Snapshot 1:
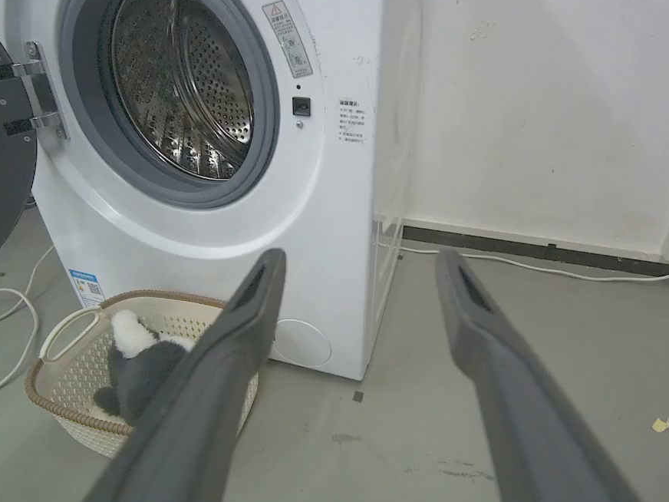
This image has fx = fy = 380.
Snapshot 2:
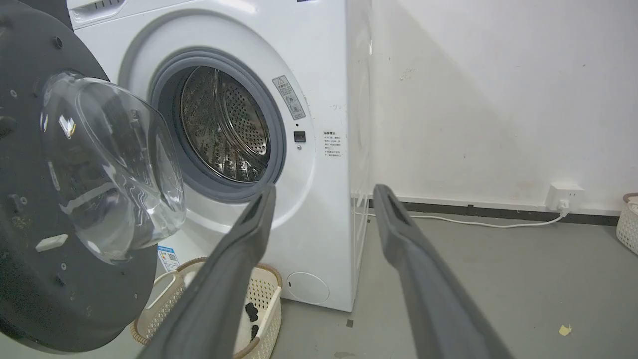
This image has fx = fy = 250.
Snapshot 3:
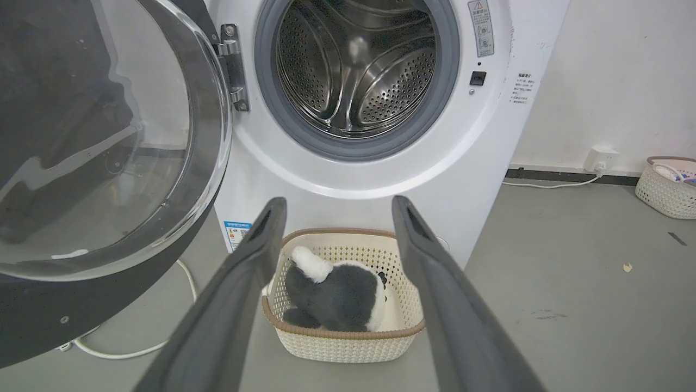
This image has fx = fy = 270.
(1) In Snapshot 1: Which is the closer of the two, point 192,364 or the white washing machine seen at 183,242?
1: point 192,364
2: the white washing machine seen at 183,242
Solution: 1
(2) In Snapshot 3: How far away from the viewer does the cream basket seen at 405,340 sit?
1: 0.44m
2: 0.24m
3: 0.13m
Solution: 1
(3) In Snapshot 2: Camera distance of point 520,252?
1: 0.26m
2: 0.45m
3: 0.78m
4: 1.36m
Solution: 3
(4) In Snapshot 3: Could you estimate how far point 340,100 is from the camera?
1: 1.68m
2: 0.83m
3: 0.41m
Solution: 2
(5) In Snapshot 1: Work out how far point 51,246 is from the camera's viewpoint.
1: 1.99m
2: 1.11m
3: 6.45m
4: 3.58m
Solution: 2
